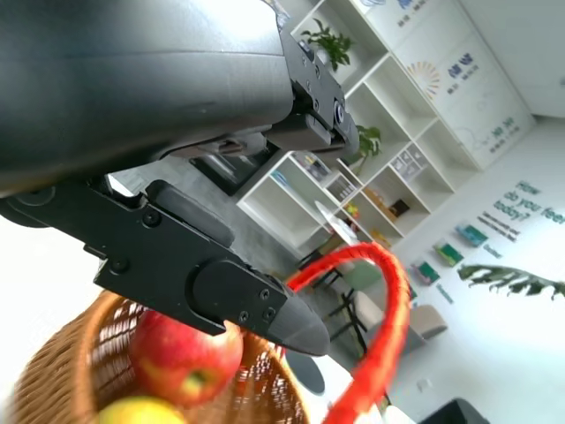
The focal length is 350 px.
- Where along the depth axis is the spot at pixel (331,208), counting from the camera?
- Roughly 3.81 m.
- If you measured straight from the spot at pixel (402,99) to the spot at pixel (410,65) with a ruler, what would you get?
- That's roughly 0.38 m.
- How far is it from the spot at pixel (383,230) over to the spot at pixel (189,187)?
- Just about 2.22 m.
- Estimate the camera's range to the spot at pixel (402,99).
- Depth: 3.57 m.
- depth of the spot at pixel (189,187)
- It's about 2.90 m away.
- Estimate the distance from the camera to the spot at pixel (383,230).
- Around 3.97 m.
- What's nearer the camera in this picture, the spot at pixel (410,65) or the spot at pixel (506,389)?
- That would be the spot at pixel (506,389).
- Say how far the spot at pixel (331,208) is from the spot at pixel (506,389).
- About 2.19 m, straight-line.
